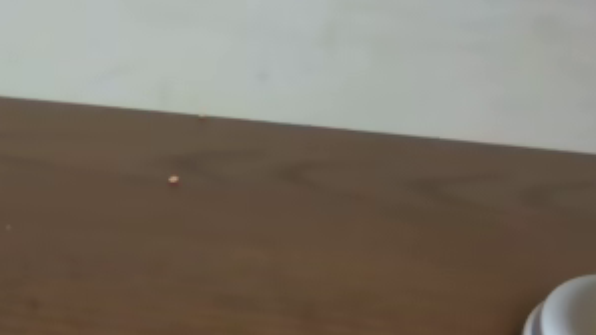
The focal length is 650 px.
Let me know the depth of the spot at pixel <320, 167>. Measure in centimetres. Answer in a sentence.
Answer: The spot at pixel <320, 167> appears at a camera distance of 55.1 centimeters.
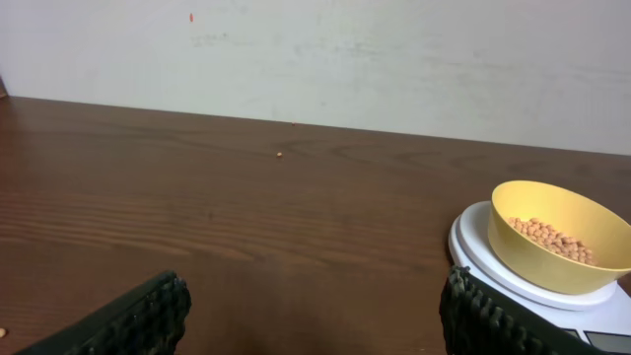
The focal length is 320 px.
Let me know the depth of the spot at pixel <404, 97>. Measure in centimetres. Answer in a sentence.
Answer: The spot at pixel <404, 97> appears at a camera distance of 58.8 centimeters.
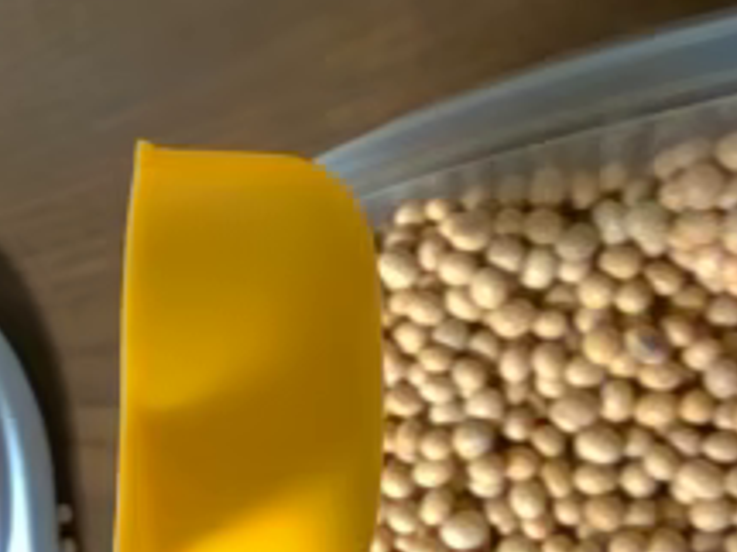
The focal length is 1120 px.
Let me know the depth of the spot at pixel <210, 42>. Measure in centimetres. Answer in a sentence.
Answer: The spot at pixel <210, 42> appears at a camera distance of 33.9 centimeters.
